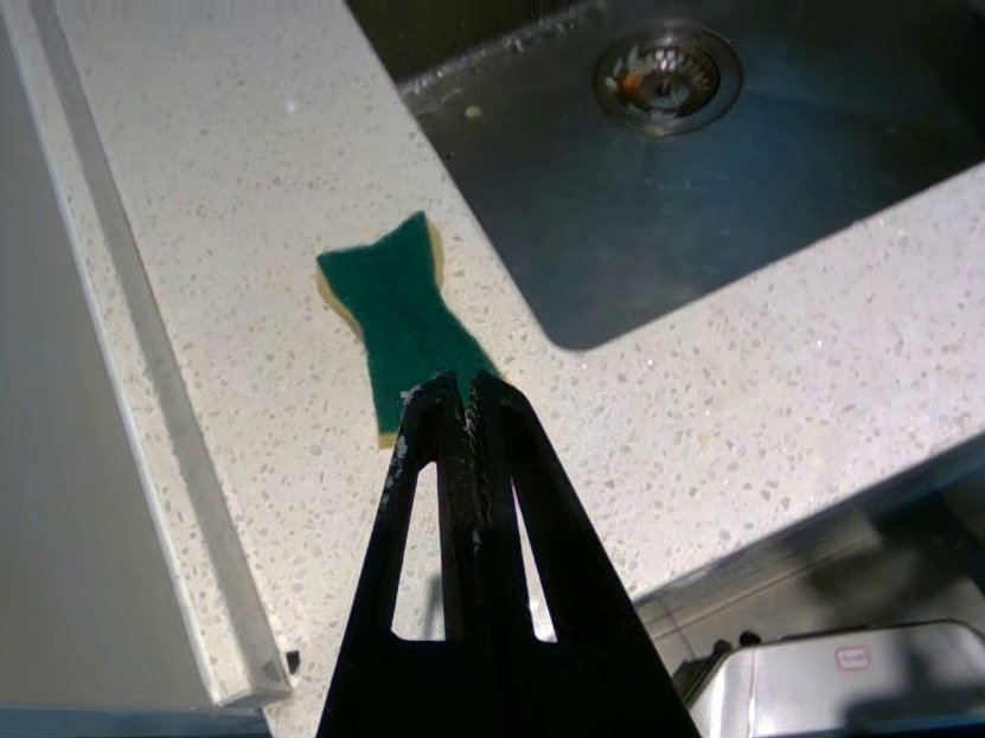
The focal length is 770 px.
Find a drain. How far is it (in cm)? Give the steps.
Pixel: (669, 69)
Endpoints: (600, 103), (736, 58)
Size in pixels = sqrt((736 - 600)^2 + (103 - 58)^2) = 143 px
Physical size: about 11.7 cm
Depth = focal length * physical size / size in pixels = 770 * 11.7 / 143 = 63.0 cm
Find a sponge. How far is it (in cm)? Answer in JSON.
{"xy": [379, 280], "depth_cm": 33.6}
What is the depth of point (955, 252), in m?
0.311
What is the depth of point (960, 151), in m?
0.565
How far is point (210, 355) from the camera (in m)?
0.360
